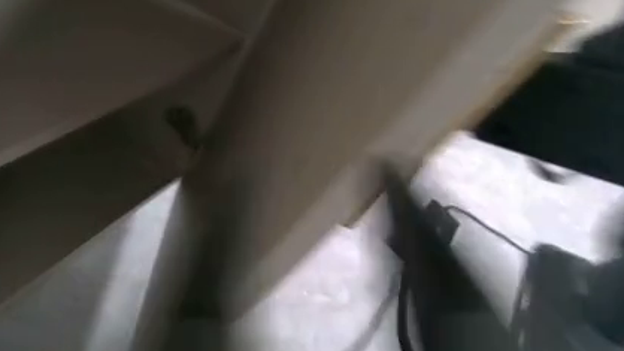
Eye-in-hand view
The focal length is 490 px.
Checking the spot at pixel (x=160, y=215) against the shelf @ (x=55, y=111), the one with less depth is the shelf @ (x=55, y=111).
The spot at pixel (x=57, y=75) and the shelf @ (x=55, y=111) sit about 0.04 m from each other.
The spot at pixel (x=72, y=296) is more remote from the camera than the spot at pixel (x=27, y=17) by 0.26 m.
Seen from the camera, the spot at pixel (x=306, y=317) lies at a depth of 0.82 m.
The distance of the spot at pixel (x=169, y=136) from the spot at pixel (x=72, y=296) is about 0.28 m.
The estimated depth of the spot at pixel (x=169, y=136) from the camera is 0.71 m.
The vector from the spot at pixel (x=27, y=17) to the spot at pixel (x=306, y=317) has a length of 0.61 m.
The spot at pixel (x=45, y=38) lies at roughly 0.43 m from the camera.
